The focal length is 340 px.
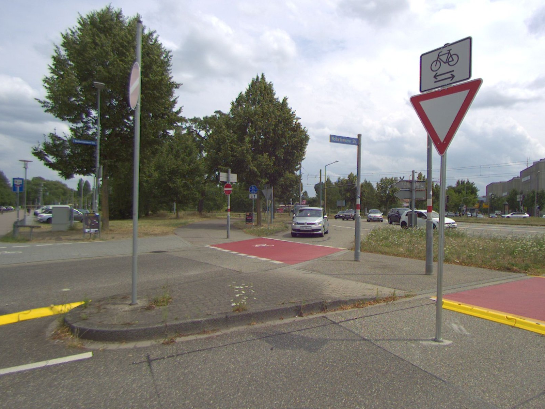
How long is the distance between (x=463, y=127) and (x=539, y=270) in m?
6.12

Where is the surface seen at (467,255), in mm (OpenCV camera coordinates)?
(5554, 1404, 9163)

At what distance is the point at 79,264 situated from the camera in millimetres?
8586

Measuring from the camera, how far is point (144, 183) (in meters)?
36.0

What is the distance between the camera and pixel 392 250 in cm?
1094

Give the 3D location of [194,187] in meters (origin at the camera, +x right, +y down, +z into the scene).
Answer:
(-8.81, -1.78, 38.83)

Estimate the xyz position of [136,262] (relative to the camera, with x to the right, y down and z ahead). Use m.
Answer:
(-3.45, 1.44, 8.84)

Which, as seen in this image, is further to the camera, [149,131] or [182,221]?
[182,221]

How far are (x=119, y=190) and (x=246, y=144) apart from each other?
76.2 ft

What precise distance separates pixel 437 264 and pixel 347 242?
5.45m

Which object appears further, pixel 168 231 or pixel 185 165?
pixel 185 165

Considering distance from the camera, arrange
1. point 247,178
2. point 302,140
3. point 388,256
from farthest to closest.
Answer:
point 247,178 → point 302,140 → point 388,256

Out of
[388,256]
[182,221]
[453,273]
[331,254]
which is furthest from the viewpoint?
[182,221]

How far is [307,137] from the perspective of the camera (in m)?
27.7

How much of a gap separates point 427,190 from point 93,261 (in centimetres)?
7960

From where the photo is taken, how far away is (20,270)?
7.85 meters

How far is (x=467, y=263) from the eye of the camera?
27.9 ft

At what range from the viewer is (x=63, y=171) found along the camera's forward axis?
18.6 metres

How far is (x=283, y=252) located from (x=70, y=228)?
600 inches

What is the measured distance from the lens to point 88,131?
18008 mm

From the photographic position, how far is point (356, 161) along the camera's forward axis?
9797mm

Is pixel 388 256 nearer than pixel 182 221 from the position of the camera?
Yes

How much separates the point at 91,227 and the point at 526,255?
55.6ft
